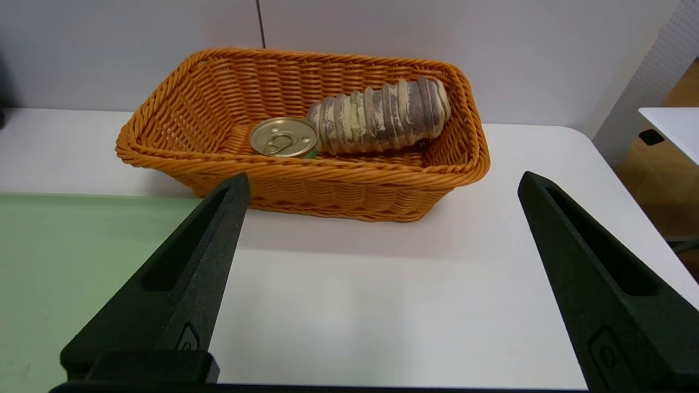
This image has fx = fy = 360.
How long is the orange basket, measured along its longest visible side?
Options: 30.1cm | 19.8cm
30.1cm
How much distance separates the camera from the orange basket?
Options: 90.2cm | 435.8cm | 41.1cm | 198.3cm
41.1cm
